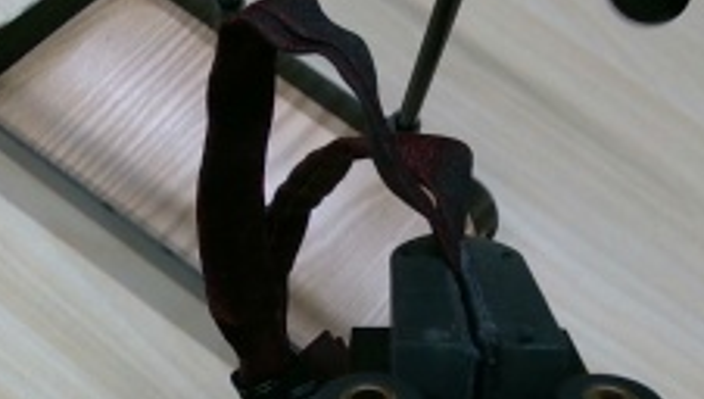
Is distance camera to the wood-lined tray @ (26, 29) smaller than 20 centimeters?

No

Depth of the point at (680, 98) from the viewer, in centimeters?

34.4 centimeters

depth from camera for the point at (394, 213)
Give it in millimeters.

282 millimeters

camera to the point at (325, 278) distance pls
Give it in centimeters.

26.5 centimeters

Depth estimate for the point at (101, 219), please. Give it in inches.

10.2 inches

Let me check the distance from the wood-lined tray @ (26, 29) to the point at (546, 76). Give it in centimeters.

23.3 centimeters

